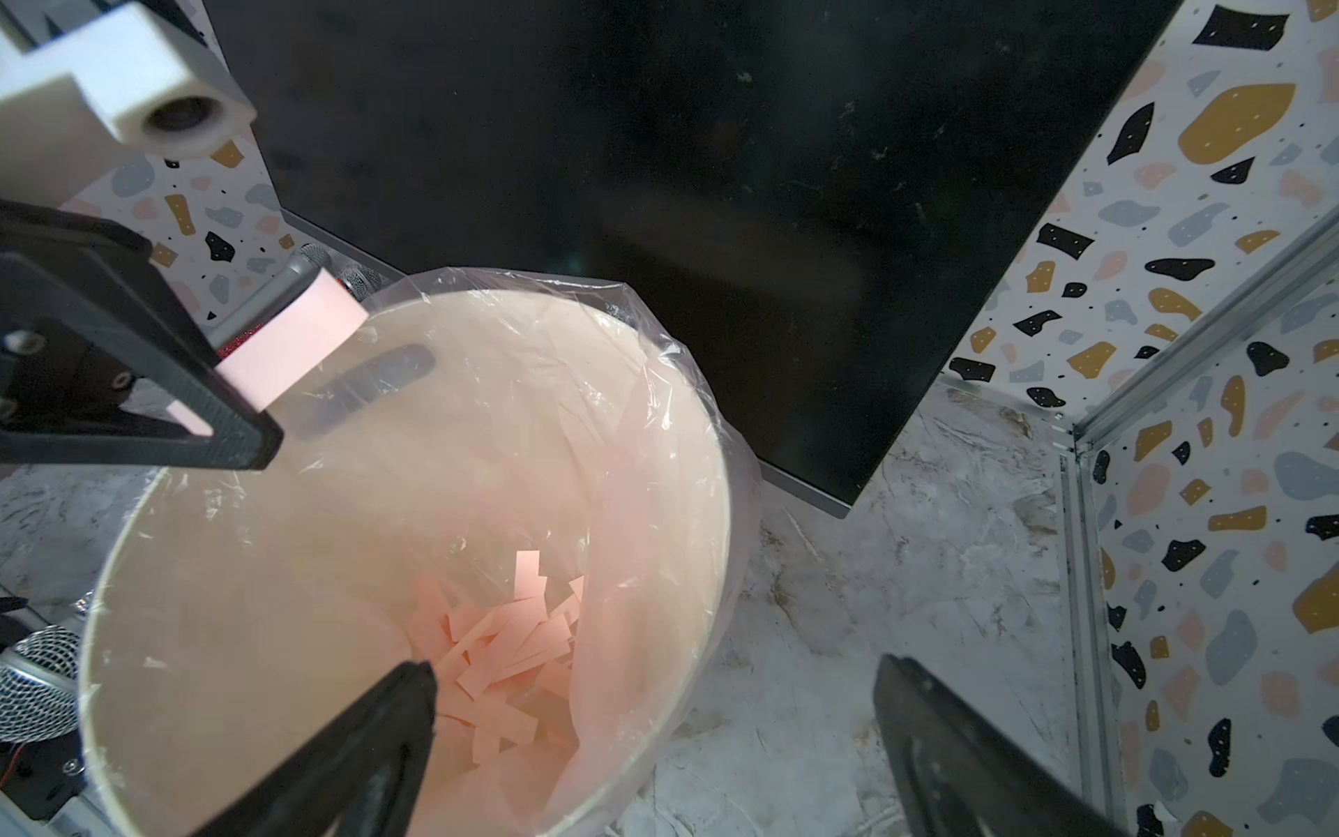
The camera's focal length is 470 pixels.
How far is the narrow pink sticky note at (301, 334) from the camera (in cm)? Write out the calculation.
Actual span: about 5.1 cm
Edges: (238, 392), (348, 292)
Span in pixels = sqrt((348 - 238)^2 + (392 - 292)^2) = 149 px
Depth = focal length * actual span / span in pixels = 470 * 5.1 / 149 = 16.1 cm
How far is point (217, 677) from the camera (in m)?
0.194
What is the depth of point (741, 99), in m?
0.222
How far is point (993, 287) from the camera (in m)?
0.212
